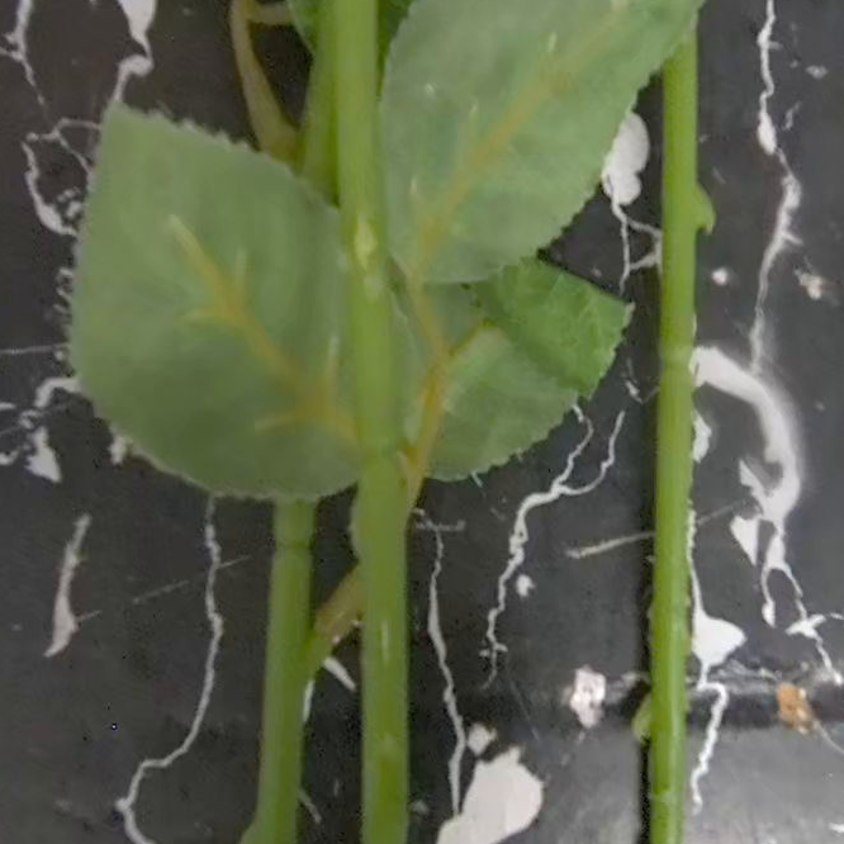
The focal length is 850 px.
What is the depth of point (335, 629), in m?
0.121
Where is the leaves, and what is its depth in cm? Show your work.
Position in the image: (217, 326)
Edge pixels: (73, 295), (343, 316)
Apparent span = sqrt((343 - 73)^2 + (316 - 295)^2) = 271 px
Real span ≈ 2.8 cm
Distance from the camera = focal length * real span / apparent span = 850 * 2.8 / 271 = 8.8 cm
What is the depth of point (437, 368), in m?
0.118
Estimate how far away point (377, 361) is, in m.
0.102
